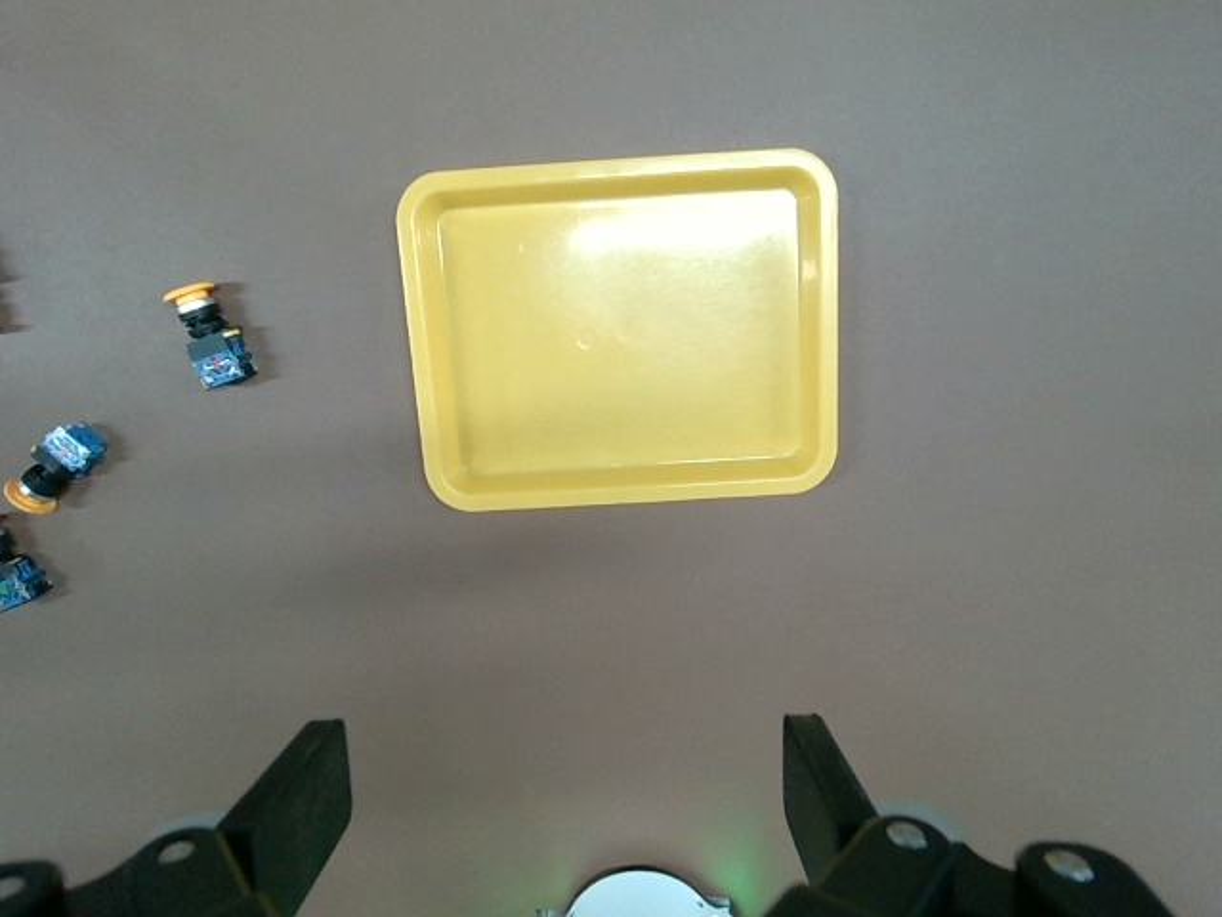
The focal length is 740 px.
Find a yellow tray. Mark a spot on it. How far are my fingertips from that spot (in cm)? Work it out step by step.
Where the fingertips would meet: at (566, 730), depth ≈ 16.4 cm
Yellow tray: at (621, 319), depth ≈ 59.4 cm
Ahead = object depth − fingertip depth = 59.4 − 16.4 = 43.0 cm
Right of the fingertips ≈ 1.6 cm
Down from the fingertips ≈ -17.3 cm
Distance = √(ahead² + right² + down²) = √(43.0² + 1.6² + (-17.3)²) = 46.4 cm
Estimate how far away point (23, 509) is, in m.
0.619
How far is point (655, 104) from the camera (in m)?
0.558
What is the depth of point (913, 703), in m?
0.661
